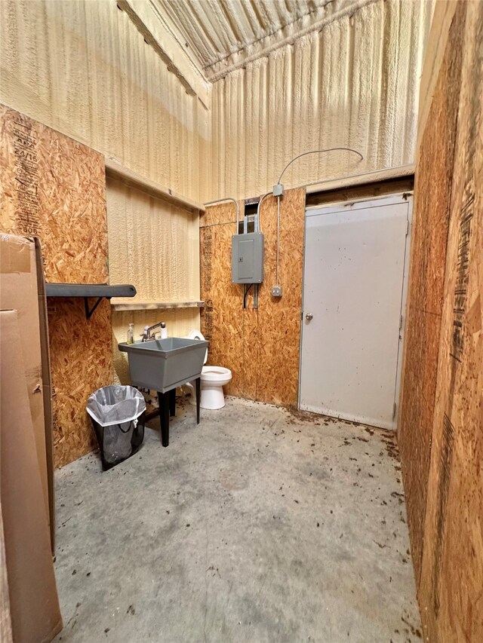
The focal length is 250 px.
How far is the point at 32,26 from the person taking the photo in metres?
1.49

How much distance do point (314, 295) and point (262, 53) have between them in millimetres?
2556

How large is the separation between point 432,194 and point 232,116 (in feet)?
8.33

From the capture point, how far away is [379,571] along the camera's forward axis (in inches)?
42.5

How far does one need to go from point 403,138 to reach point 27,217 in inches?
111

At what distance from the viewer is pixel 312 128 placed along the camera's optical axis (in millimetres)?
2402

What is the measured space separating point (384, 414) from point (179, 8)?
4154 millimetres

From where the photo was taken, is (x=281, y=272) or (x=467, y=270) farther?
(x=281, y=272)

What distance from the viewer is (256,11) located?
7.61ft

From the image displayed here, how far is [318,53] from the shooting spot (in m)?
2.35

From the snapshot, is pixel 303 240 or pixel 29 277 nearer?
pixel 29 277

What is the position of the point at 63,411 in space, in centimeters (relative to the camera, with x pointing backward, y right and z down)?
(-169, -121, 61)

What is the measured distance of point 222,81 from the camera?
2.85 m

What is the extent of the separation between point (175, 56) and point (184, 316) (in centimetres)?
263

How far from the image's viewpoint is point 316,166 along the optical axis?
2402 mm

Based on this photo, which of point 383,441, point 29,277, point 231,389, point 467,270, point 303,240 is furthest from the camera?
point 231,389

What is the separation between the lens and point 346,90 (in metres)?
2.25

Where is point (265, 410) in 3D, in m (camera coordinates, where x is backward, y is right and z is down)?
(-2.60, 0.25, 0.92)

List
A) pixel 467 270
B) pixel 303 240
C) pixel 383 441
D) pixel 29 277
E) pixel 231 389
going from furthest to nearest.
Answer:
pixel 231 389 → pixel 303 240 → pixel 383 441 → pixel 29 277 → pixel 467 270

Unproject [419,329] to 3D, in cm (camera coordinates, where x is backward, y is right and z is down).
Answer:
(-132, 94, 4)

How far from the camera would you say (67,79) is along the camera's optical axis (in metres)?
1.69

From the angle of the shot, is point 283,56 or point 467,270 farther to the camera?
point 283,56

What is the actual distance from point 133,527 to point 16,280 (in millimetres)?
1265
